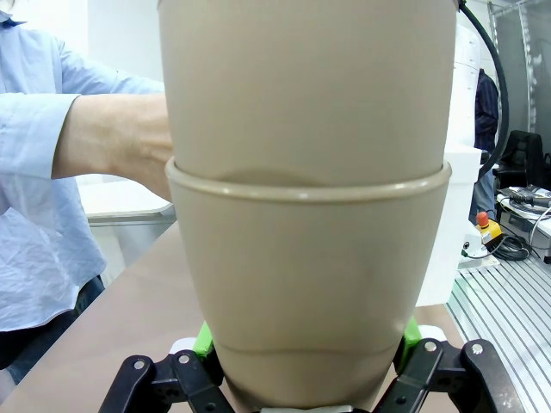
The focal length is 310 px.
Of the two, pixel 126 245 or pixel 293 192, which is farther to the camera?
pixel 126 245

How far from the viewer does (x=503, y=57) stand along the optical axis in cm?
277.2

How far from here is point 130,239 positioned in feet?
6.729

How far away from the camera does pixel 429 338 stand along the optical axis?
9.4 cm

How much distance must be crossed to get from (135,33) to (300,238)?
2.732m

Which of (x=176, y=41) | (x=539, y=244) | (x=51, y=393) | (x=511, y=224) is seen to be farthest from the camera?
(x=511, y=224)

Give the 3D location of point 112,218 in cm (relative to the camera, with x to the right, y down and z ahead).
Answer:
(-66.1, 2.7, 114.1)

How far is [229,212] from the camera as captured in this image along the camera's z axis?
62 millimetres

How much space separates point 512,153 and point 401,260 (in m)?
3.453

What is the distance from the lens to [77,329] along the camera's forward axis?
411 mm

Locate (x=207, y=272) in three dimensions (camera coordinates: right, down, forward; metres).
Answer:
(-0.017, 0.015, 0.074)

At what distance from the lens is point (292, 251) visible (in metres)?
0.062

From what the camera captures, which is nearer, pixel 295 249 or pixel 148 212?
pixel 295 249

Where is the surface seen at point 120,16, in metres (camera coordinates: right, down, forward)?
(-1.191, -1.503, 1.844)

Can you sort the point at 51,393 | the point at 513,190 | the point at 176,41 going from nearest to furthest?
the point at 176,41 → the point at 51,393 → the point at 513,190

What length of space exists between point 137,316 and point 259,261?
0.475m

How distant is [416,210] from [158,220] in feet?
4.063

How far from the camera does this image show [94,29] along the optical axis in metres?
1.600

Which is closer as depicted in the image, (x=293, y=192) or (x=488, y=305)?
(x=293, y=192)

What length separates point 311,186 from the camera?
58 mm

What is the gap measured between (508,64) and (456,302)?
3795mm

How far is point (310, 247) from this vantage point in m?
0.062

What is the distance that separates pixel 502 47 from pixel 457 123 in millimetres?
3695
